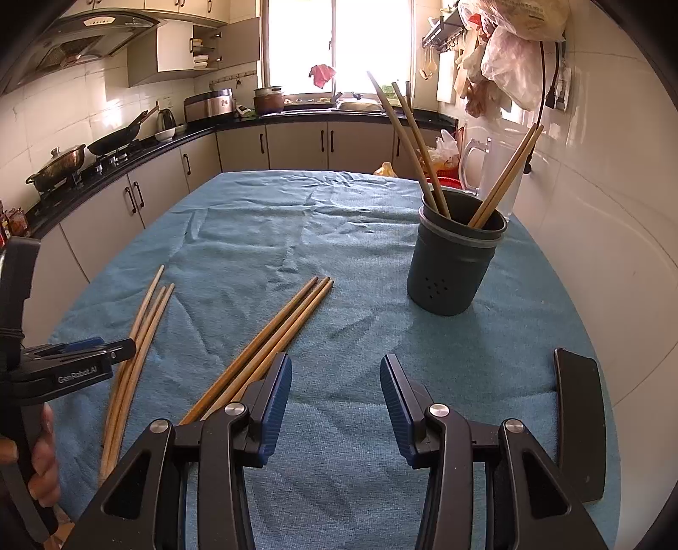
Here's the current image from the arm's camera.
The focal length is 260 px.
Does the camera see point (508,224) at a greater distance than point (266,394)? yes
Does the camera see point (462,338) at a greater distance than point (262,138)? no
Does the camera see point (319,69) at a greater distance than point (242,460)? yes
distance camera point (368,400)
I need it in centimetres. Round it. 18 cm
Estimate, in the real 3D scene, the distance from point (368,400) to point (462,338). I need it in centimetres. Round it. 11 cm
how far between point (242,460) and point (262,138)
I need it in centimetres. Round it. 163 cm
